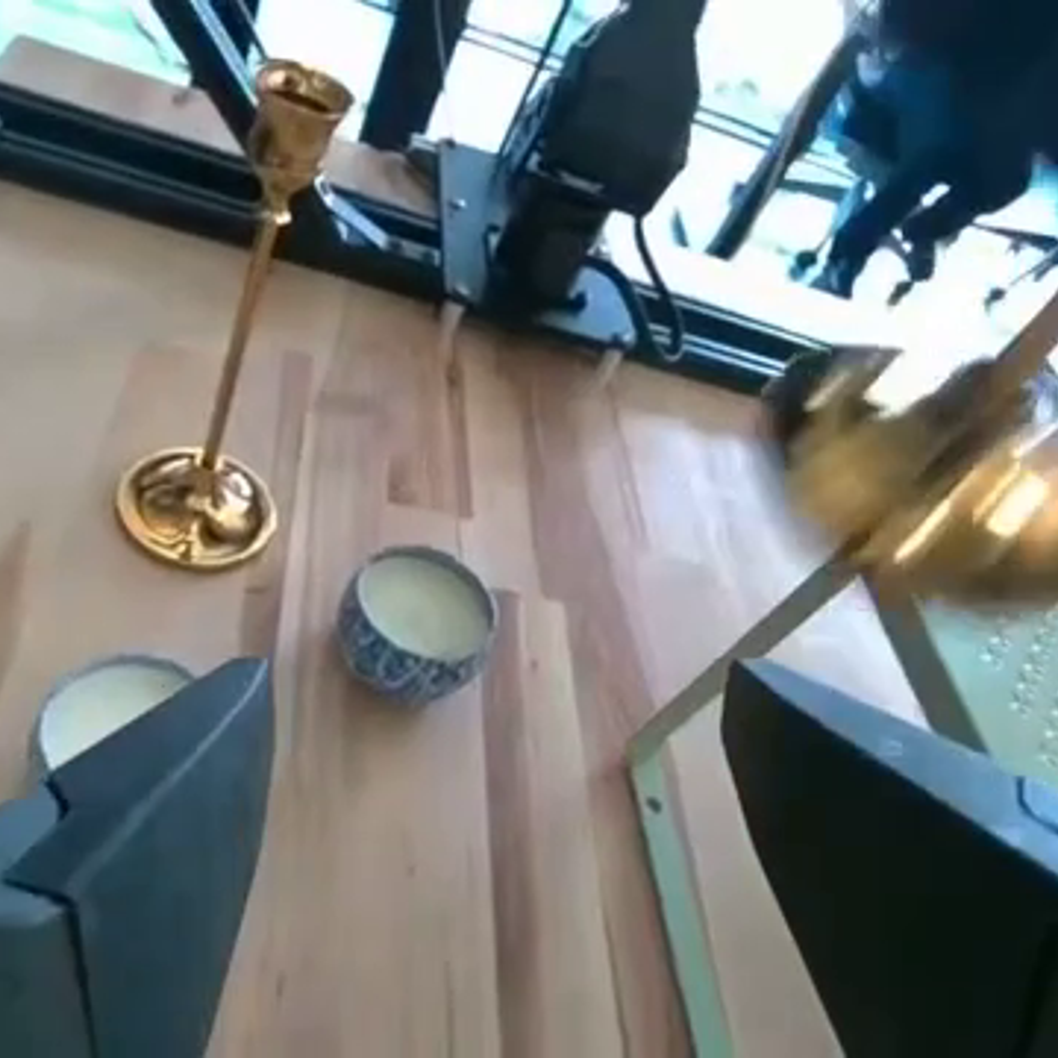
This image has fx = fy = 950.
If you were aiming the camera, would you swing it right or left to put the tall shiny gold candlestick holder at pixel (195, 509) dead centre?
Left.
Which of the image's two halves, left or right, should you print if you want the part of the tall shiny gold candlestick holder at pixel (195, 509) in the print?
Left.
